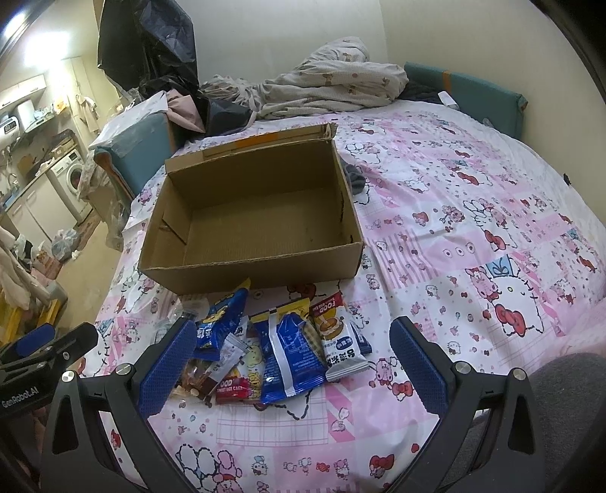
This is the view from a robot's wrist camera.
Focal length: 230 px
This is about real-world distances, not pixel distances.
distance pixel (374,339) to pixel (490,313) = 158 millimetres.
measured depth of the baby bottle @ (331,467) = No baby bottle in view.
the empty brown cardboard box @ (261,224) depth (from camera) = 379 millimetres.
